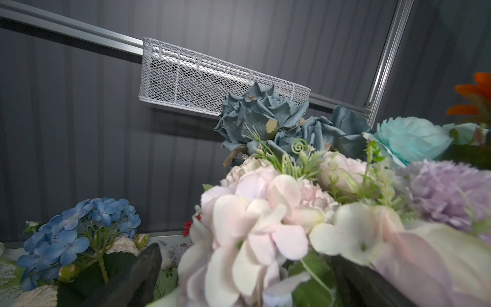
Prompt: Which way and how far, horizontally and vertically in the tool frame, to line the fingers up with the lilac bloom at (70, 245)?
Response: left 287 millimeters and down 165 millimeters

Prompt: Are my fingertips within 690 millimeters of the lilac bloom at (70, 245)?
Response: yes

